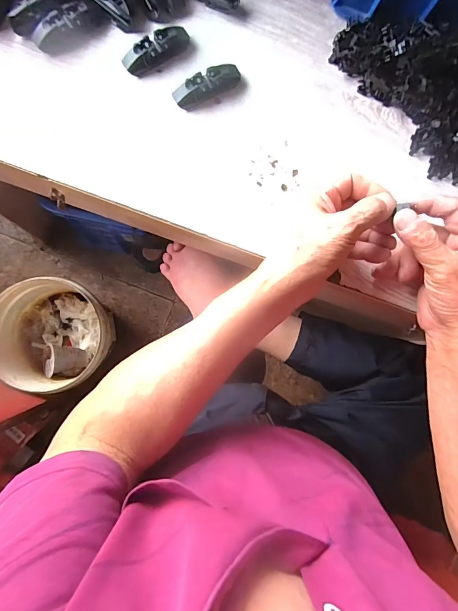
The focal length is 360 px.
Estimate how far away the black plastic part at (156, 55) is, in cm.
35.9
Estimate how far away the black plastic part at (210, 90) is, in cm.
36.2
